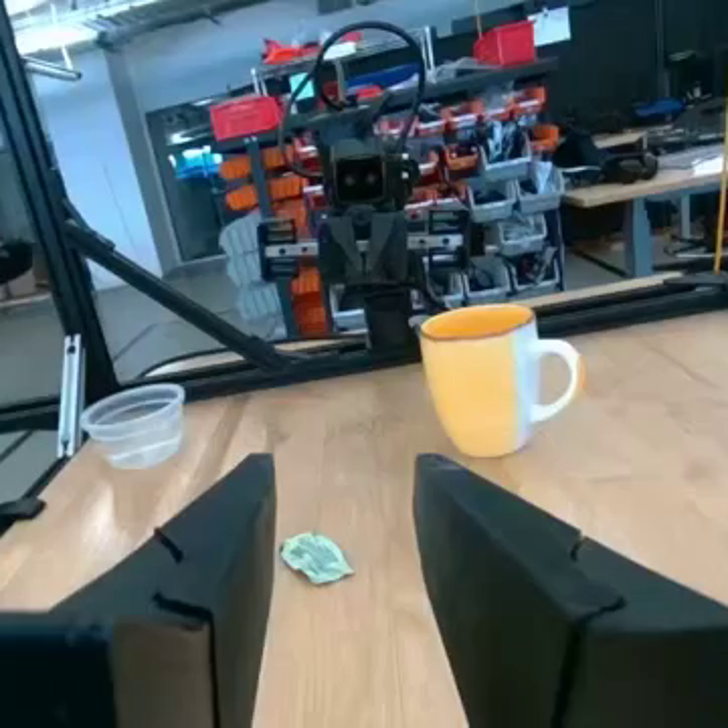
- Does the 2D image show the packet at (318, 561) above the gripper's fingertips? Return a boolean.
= false
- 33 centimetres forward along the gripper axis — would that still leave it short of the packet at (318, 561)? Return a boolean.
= false
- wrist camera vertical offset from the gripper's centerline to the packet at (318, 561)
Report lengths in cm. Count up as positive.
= -20.8
